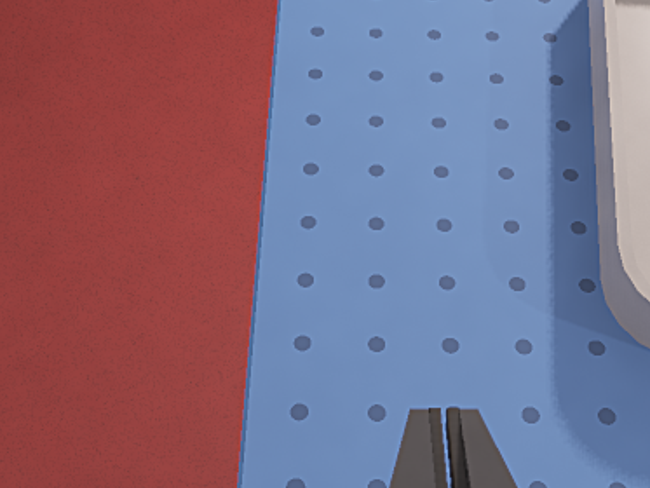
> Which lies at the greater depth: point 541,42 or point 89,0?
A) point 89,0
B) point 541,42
A) point 89,0
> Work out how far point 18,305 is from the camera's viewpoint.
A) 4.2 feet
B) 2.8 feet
A) 4.2 feet
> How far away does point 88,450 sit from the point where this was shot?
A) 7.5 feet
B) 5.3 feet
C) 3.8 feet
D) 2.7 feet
C) 3.8 feet
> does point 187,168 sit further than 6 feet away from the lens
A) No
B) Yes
A) No
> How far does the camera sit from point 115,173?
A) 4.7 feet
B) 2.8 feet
A) 4.7 feet
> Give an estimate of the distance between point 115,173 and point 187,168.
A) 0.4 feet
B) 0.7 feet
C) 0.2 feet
A) 0.4 feet
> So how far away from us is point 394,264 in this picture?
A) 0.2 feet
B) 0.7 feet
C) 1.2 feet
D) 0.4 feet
C) 1.2 feet
